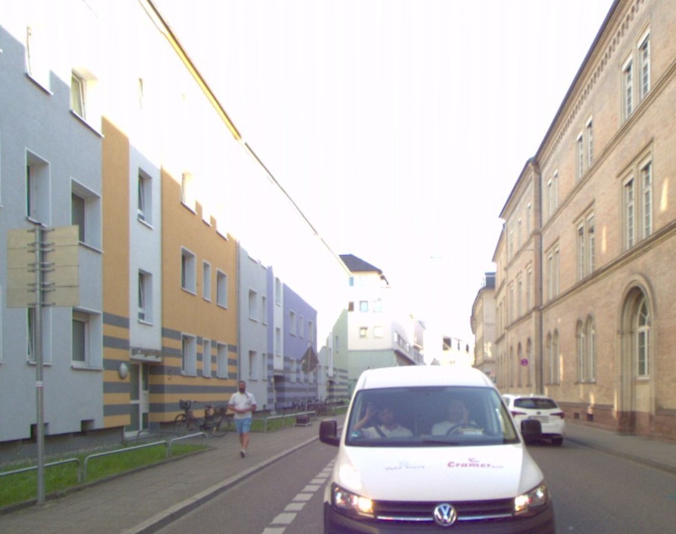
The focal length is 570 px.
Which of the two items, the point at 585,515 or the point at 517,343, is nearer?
the point at 585,515

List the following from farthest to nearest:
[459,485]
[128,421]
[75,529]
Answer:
[128,421] > [75,529] > [459,485]

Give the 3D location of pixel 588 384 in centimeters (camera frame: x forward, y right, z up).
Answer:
(2158, 1004, -460)

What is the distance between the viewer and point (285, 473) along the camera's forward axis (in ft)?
36.3

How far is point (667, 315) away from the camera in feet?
50.0

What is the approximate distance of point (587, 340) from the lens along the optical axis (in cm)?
2243

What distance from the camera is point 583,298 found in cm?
2320

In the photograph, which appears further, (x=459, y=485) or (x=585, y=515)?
(x=585, y=515)

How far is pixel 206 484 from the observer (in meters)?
9.47

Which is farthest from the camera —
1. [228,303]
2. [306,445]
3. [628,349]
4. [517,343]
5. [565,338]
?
[517,343]

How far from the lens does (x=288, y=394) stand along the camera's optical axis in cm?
3118

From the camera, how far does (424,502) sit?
3.68 meters

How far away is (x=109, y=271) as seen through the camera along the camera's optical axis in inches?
577

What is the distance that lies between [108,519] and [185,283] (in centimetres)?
1371

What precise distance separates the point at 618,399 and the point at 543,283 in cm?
1304

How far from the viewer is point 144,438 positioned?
16.3m

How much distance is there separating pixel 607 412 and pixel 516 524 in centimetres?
1795

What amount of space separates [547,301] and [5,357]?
25.4 metres

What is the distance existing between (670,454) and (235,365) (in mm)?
16446

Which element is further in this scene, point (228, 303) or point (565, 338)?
point (565, 338)

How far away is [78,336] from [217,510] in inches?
306

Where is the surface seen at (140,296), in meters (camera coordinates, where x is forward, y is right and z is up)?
(16.86, -5.49, -0.96)

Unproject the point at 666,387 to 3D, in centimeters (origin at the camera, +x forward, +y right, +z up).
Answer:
(1490, 918, -327)
